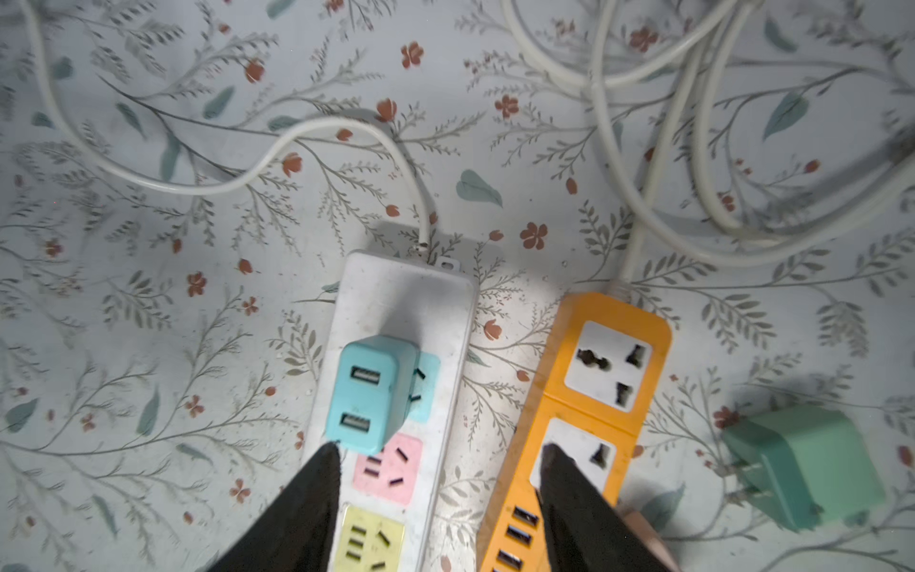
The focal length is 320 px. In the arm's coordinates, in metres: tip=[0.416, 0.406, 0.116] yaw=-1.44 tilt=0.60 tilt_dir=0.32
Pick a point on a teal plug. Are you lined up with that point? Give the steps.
Teal plug: at (805, 471)
Spot straight below the gripper: (467, 391)
Error right in the picture ~ 0.160 m
Error up in the picture ~ -0.025 m
Picture right, in the arm's axes = (cos(yaw), sin(yaw)) = (cos(-1.44), sin(-1.44)) = (0.130, -0.991)
Picture up, in the arm's axes = (-sin(yaw), cos(yaw)) = (0.991, 0.130)
Move = error right * picture right + error up * picture up = 0.160 * (0.130, -0.991) + (-0.025) * (0.991, 0.130) = (-0.004, -0.162) m
Goal = tip + move = (0.416, 0.406) + (-0.004, -0.162) = (0.412, 0.244) m
Distance to move = sqrt((-0.004)**2 + (-0.162)**2) = 0.162 m
Lined up (within 0.02 m)? 0.162 >= 0.02, so no
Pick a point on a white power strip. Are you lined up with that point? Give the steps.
White power strip: at (408, 301)
Spot straight below the gripper: (467, 391)
Error right in the picture ~ -0.031 m
Error up in the picture ~ 0.050 m
Picture right, in the arm's axes = (cos(yaw), sin(yaw)) = (cos(-1.44), sin(-1.44)) = (0.130, -0.991)
Picture up, in the arm's axes = (-sin(yaw), cos(yaw)) = (0.991, 0.130)
Move = error right * picture right + error up * picture up = -0.031 * (0.130, -0.991) + 0.050 * (0.991, 0.130) = (0.046, 0.037) m
Goal = tip + move = (0.416, 0.406) + (0.046, 0.037) = (0.462, 0.443) m
Distance to move = sqrt(0.046**2 + 0.037**2) = 0.059 m
Lined up (within 0.02 m)? 0.059 >= 0.02, so no
